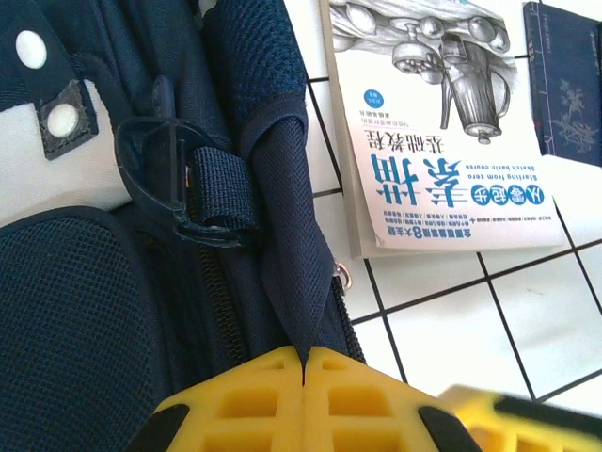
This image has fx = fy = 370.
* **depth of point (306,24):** 13.0 inches
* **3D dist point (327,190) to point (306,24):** 6.2 inches
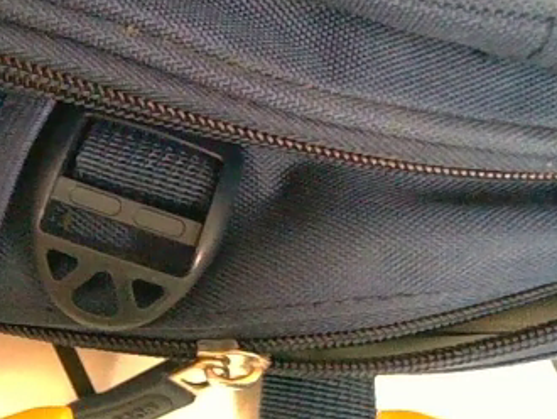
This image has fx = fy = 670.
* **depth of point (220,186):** 4.6 inches
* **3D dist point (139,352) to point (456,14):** 3.2 inches
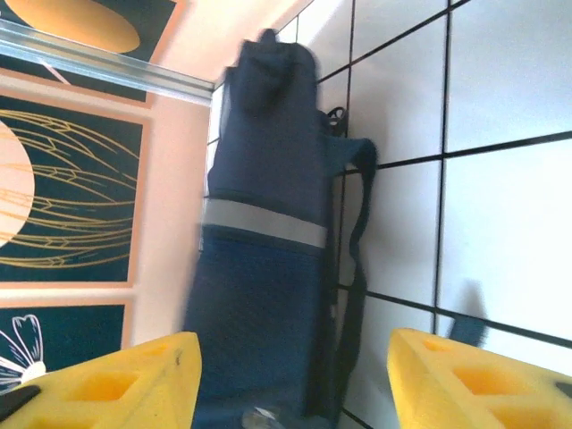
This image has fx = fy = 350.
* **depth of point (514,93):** 7.7 inches
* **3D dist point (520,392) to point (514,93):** 7.4 inches
